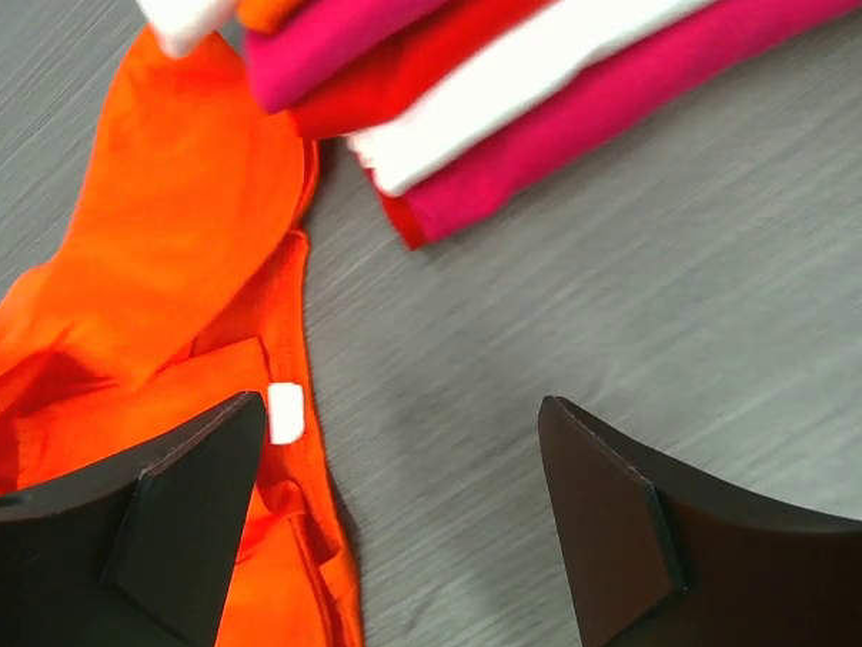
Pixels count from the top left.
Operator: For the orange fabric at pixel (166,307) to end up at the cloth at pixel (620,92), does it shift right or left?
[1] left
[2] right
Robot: 2
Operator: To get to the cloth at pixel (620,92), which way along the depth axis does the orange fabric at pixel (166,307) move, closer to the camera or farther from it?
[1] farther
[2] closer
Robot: 2
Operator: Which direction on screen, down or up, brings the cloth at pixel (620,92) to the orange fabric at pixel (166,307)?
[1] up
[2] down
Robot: 2
